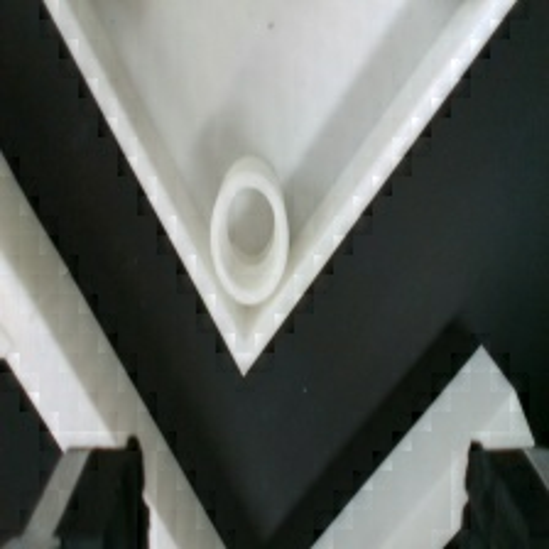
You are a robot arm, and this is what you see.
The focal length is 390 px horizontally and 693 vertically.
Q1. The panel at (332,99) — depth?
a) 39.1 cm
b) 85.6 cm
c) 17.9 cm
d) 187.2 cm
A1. c

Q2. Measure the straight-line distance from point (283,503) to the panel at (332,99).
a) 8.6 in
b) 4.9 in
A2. b

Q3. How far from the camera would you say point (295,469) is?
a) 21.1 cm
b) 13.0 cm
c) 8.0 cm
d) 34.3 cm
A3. a

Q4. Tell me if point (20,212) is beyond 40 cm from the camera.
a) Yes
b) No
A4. b

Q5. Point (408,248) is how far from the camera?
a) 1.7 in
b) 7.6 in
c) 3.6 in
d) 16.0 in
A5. b

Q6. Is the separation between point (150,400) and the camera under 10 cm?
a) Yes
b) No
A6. b

